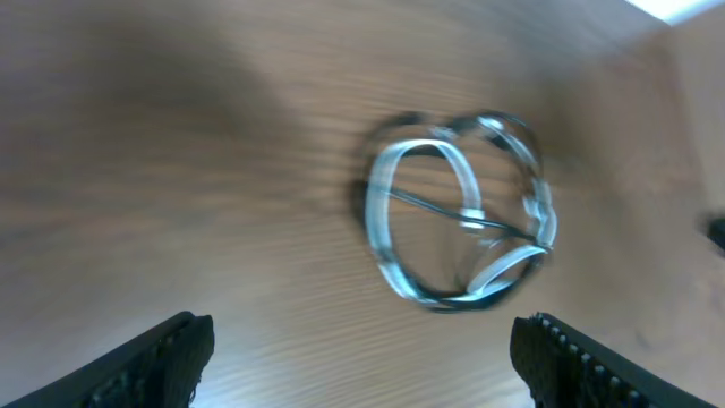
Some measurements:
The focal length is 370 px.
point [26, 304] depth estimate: 17 centimetres
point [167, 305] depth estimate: 20 centimetres
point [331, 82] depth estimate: 28 centimetres
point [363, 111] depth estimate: 29 centimetres
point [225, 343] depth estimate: 21 centimetres
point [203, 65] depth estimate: 23 centimetres
